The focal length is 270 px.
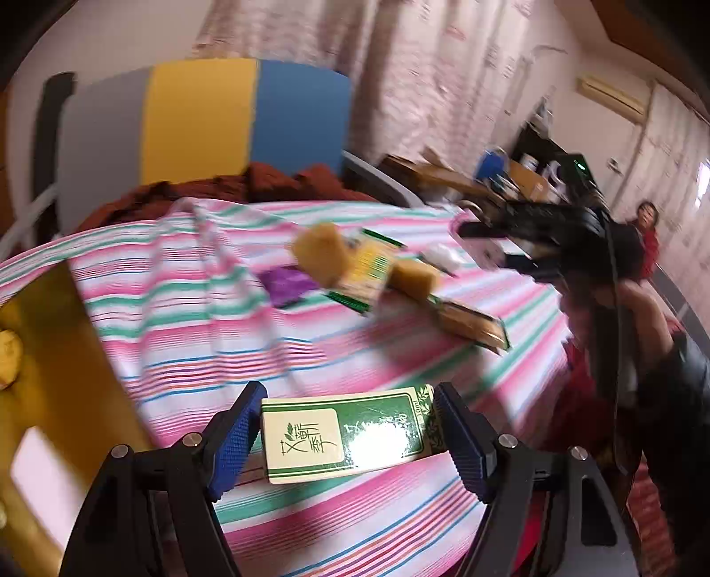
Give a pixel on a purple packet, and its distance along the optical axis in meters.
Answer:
[289,284], 0.265 meters

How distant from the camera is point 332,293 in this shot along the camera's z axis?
0.295 m

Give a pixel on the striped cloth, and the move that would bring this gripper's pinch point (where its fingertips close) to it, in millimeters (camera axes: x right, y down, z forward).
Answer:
(187,319), offset (-150, -23, 91)

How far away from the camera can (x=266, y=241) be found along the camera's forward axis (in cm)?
34.4

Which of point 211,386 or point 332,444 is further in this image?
point 211,386

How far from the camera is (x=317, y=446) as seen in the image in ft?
0.288

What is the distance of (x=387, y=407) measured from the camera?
4.00 inches

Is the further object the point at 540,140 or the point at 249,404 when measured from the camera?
the point at 540,140

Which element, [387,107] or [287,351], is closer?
[287,351]

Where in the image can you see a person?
(648,235)

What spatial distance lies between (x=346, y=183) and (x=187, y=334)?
3.138 feet

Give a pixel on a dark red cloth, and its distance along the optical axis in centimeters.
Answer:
(249, 184), 64.3 centimeters

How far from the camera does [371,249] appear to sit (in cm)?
31.9

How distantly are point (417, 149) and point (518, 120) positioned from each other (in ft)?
4.177

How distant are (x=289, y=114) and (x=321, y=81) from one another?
7.20 inches

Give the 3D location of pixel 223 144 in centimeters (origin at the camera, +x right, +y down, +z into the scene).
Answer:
(-39.6, -50.8, 68.7)

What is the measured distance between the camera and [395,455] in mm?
91

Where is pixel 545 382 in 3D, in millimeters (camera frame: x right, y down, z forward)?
(245, 95, 275)

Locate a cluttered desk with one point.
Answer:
(510,177)

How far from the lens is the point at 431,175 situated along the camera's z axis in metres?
0.905

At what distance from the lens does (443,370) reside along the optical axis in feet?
0.841

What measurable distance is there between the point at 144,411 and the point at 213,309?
0.385ft
